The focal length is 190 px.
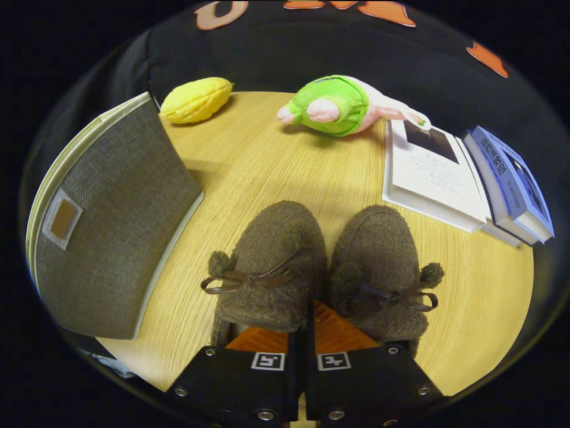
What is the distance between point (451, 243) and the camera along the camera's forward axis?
6.67 inches

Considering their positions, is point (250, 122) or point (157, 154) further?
point (250, 122)

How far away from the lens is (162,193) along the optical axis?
0.160m

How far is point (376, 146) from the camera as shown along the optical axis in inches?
10.91

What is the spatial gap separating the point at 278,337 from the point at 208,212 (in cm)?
18.2

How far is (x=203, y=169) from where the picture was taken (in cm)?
27.4

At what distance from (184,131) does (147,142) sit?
0.302m

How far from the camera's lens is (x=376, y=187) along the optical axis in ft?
0.735

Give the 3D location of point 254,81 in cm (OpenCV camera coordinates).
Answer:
(-11.3, -49.5, 48.5)

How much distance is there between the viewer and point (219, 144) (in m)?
0.310

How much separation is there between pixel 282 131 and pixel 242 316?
0.321 m

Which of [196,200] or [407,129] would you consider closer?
[196,200]

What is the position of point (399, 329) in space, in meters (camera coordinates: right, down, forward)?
(0.062, 0.074, 0.076)

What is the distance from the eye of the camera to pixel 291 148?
28.3 centimetres

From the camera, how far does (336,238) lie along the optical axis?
7.33 inches

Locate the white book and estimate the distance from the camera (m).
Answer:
(432, 172), 0.198 m

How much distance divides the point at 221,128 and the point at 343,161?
0.255 m

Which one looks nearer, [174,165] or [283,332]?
[283,332]
